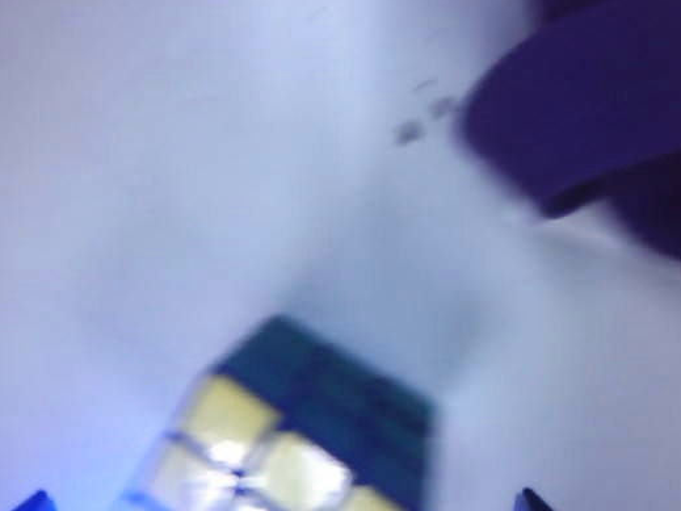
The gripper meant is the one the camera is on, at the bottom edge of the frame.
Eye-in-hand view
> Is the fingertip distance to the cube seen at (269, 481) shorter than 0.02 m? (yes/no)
No.
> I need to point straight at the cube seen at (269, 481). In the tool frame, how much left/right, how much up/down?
Left 0.008 m, down 0.030 m.
